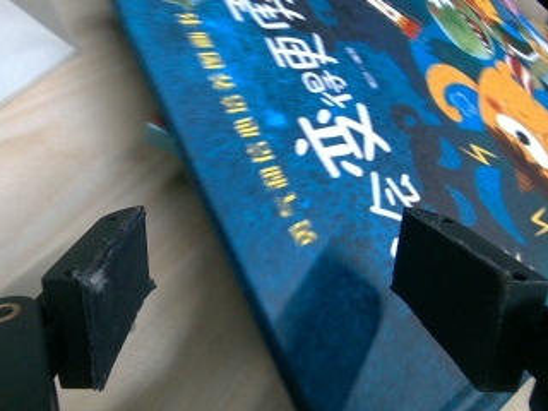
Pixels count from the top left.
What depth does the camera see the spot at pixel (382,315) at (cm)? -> Roughly 10.0 cm.
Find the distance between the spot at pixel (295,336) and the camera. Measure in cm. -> 8.6 cm or so.
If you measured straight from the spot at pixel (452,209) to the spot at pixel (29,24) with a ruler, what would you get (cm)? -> Somewhere around 18.8 cm.
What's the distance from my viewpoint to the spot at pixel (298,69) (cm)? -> Its depth is about 16.2 cm.
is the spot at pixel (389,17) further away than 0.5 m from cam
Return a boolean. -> False
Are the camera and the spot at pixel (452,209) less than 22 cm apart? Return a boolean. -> True
